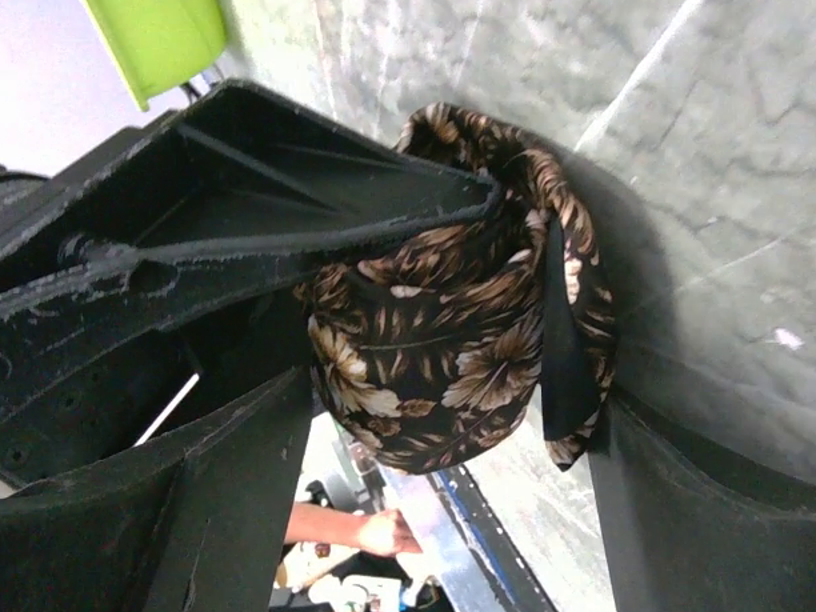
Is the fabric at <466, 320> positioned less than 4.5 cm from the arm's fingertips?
yes

